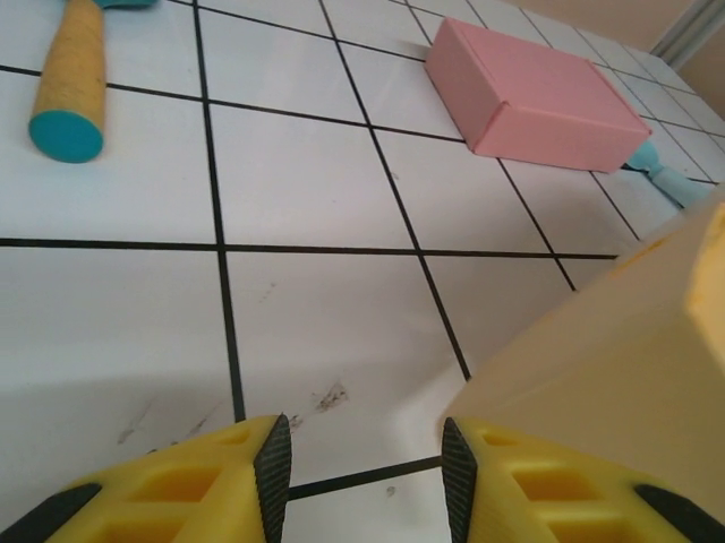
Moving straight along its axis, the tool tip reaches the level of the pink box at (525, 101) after 9.7 in.
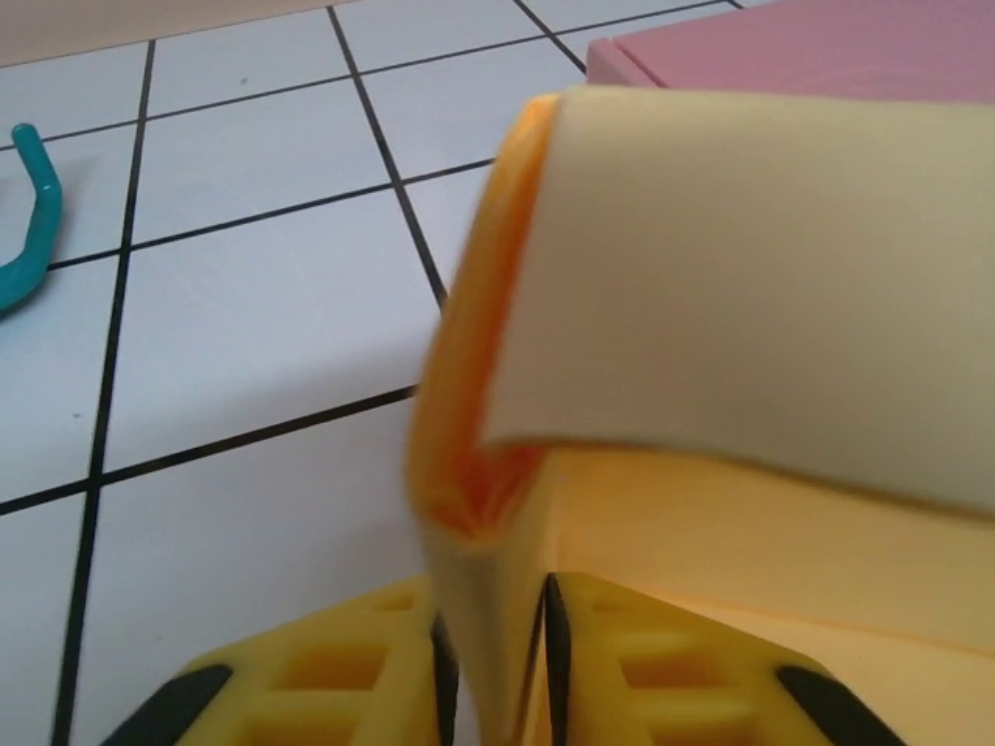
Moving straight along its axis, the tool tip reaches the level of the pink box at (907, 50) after 5.4 in.
